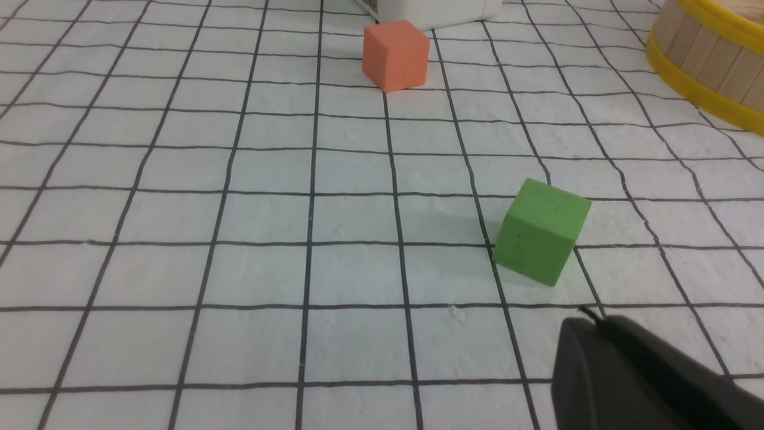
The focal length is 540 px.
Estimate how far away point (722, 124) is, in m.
0.43
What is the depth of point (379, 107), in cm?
41.5
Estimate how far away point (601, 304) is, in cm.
28.8
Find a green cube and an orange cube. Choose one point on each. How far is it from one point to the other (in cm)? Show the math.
Green cube: at (542, 232), depth ≈ 27.8 cm
Orange cube: at (396, 55), depth ≈ 41.0 cm
Offset in the image plane ≈ 15.0 cm
Depth offset = 41.0 - 27.8 = 13.2 cm
Distance = √(offset in the image plane² + depth offset²) = √(15.0² + 13.2²) = 20.0 cm
